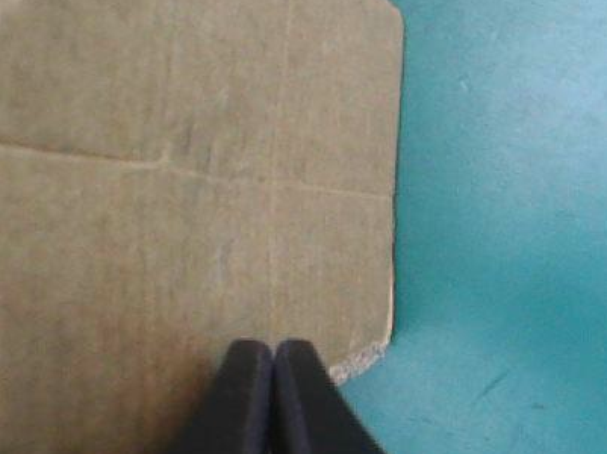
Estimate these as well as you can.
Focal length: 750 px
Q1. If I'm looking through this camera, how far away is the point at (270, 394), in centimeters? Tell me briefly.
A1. Along the camera's viewing axis, the point at (270, 394) is 10.2 centimeters out.

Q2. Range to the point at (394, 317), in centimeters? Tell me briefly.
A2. In camera coordinates, the point at (394, 317) has a depth of 24.2 centimeters.

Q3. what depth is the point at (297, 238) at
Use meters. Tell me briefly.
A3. The depth of the point at (297, 238) is 0.164 meters.

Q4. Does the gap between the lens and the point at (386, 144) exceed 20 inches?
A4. No

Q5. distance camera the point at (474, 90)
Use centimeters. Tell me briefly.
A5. The range from the camera to the point at (474, 90) is 23.1 centimeters.

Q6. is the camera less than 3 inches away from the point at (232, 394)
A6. No

